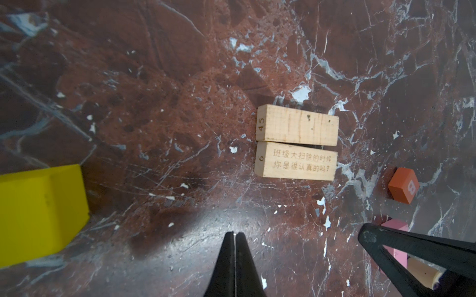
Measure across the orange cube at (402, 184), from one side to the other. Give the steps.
Real size ≈ 3.3 cm
Edges: (392, 178), (416, 192)
Size in the image = √((416 − 392)² + (192 − 178)²) = 28 px
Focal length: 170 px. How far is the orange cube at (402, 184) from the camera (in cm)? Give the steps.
Depth = focal length × real size ÷ size in the image = 170 × 3.3 ÷ 28 = 20.0 cm
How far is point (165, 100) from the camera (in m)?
0.108
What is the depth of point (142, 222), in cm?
10.7
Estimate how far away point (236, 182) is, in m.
0.130
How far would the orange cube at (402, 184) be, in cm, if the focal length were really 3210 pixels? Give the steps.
Depth = focal length × real size ÷ size in the image = 3210 × 3.3 ÷ 28 = 378.3 cm
